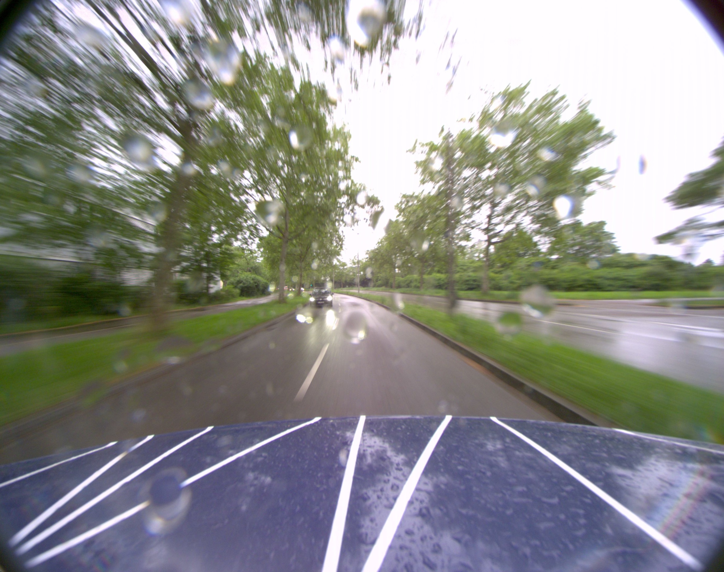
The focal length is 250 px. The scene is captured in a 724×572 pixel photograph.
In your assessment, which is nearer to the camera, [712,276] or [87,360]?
[87,360]

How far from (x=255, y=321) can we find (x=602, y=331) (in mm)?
12661

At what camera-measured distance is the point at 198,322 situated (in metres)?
11.5

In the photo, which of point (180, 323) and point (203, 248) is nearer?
point (180, 323)

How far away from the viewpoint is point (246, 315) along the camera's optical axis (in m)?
13.8

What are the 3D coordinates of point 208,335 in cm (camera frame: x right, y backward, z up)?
(-494, -810, -149)

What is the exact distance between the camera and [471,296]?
22410mm

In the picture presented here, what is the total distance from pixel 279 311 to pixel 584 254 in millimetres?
48670

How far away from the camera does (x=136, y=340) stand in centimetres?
637

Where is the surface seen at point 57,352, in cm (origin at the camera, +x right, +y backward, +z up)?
(-700, -582, -147)

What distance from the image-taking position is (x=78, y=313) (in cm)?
1181

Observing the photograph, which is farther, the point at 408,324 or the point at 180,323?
the point at 408,324

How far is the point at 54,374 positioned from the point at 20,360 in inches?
66.5

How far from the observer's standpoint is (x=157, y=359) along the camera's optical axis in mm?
5508

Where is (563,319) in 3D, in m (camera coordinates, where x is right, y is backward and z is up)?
(8.21, -10.42, -1.28)

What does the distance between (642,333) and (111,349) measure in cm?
1456

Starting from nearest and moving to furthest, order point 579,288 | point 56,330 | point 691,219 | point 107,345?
point 107,345
point 56,330
point 691,219
point 579,288

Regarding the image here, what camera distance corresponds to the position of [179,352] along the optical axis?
6.08 m

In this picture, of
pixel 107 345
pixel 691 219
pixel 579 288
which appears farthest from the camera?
pixel 579 288

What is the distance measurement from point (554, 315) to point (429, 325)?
7.46 meters

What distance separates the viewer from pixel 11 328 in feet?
30.4

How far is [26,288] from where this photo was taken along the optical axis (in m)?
9.58

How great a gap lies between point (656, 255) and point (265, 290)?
5850 cm
